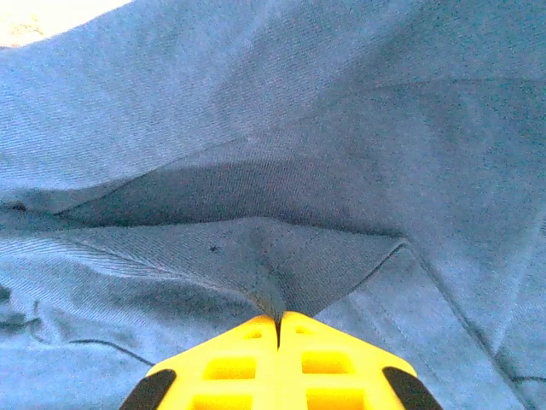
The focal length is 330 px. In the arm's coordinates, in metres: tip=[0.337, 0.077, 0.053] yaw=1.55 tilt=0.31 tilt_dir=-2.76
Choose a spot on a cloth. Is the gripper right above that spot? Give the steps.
Cloth: pixel (256, 128)
Where the gripper would land: (283, 306)
Gap right in the image ≈ -0.009 m
Gap up in the image ≈ 0.058 m
Image right, in the arm's axes = (cos(yaw), sin(yaw)) = (cos(1.55), sin(1.55)) = (0.021, 1.000)
Image up, in the arm's axes = (-sin(yaw), cos(yaw)) = (-1.000, 0.021)
Move = gap right · image right + gap up · image up = -0.009 · (0.021, 1.000) + 0.058 · (-1.000, 0.021) = (-0.058, -0.008) m
New position = tip + move = (0.337, 0.077) + (-0.058, -0.008) = (0.279, 0.069) m
Distance to move = √((-0.058)² + (-0.008)²) = 0.059 m
Lined up (within 0.02 m)? 0.059 ≥ 0.02, so no
